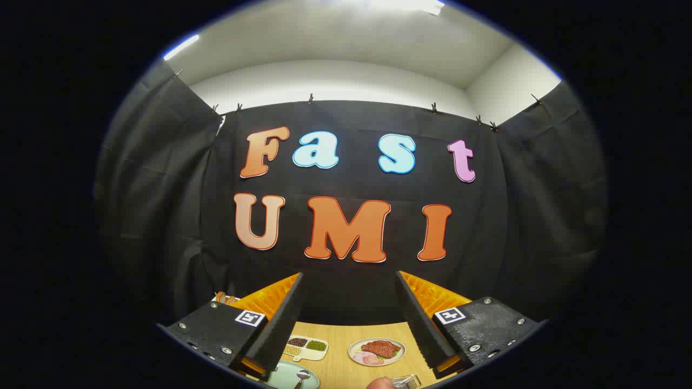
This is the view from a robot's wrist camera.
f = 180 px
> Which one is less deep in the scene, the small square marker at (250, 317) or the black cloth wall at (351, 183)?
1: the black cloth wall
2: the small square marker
2
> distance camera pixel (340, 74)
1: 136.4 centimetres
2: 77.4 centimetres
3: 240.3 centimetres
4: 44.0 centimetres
1
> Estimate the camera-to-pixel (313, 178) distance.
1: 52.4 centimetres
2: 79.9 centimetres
2
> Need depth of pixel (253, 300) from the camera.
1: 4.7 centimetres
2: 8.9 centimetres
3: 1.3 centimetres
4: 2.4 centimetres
2
